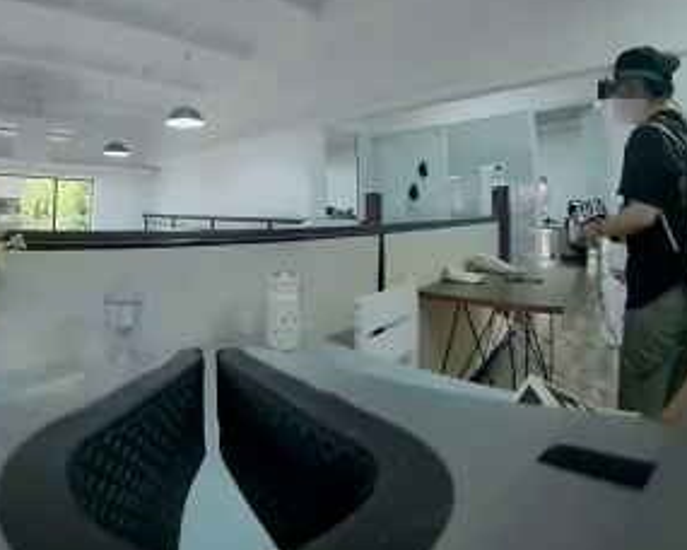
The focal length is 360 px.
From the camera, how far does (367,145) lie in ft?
18.523

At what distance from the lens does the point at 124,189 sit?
4547 millimetres

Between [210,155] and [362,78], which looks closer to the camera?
[362,78]

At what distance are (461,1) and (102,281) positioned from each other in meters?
4.184

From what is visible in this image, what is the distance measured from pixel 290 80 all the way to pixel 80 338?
16.132 feet

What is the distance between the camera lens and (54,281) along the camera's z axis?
532 mm

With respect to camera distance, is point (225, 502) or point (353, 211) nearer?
point (225, 502)

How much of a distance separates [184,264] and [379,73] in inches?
157.28

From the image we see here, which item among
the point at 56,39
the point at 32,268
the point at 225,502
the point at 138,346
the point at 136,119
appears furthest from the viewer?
the point at 136,119

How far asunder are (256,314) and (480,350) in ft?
4.327

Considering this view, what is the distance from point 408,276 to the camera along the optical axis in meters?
1.645

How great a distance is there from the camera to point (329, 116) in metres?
4.428

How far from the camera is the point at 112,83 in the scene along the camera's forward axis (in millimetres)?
4289

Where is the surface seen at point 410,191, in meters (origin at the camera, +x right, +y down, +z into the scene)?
(1.032, -1.193, 5.569)

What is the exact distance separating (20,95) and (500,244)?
6655 millimetres

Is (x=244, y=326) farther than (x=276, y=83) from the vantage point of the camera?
No

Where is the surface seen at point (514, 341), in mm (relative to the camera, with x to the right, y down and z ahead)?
(871, 352, 1974)

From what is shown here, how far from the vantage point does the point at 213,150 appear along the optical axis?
515.4cm

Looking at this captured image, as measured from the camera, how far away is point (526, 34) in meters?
3.032

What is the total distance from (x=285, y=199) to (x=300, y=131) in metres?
0.962

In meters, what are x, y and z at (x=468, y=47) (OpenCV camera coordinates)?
(1.410, -2.150, 3.343)

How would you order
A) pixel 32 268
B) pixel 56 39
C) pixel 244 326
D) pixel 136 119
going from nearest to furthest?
pixel 32 268 < pixel 244 326 < pixel 56 39 < pixel 136 119

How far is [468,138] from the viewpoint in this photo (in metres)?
4.971
